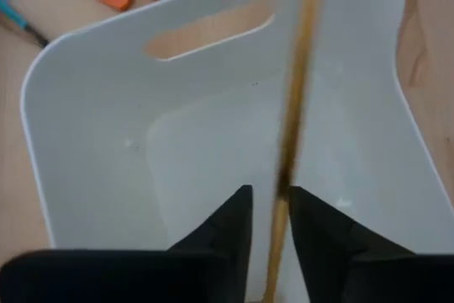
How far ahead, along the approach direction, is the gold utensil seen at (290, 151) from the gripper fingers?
6.1 cm

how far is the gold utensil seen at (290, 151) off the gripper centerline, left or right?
1.4 cm to the right

